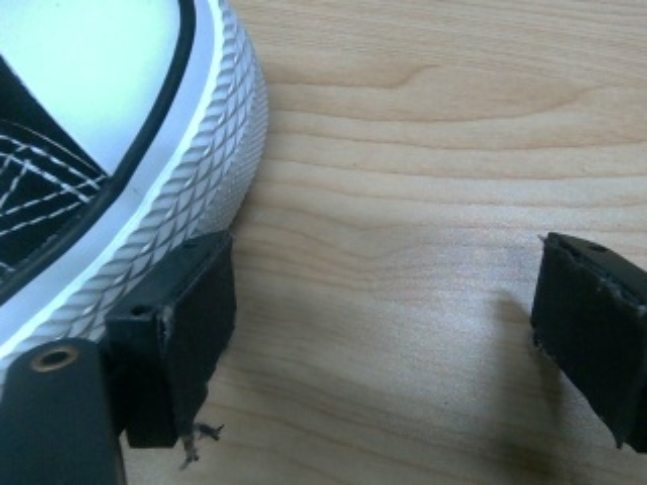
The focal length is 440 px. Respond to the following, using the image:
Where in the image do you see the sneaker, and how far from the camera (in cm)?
(65, 152), 7.8 cm

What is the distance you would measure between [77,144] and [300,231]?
55mm

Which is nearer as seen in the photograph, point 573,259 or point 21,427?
point 21,427

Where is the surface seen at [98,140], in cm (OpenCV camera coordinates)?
(-4.1, -1.9, 8.1)

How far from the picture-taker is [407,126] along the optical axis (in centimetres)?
13.4

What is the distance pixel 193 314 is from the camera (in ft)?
0.230

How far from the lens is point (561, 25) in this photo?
0.507 feet

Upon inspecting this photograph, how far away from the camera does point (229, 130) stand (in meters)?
0.096

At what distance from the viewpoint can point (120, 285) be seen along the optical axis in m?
0.081

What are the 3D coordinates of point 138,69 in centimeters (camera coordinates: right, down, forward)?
(-3.6, -3.4, 8.7)

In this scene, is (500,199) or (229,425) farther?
(500,199)

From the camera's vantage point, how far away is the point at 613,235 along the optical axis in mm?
113

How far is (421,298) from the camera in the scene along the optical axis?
0.107 meters

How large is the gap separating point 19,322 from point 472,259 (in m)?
0.096

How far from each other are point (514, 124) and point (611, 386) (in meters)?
0.090

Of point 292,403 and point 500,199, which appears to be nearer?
point 292,403

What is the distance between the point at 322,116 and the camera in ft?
0.448

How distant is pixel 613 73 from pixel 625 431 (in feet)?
0.415
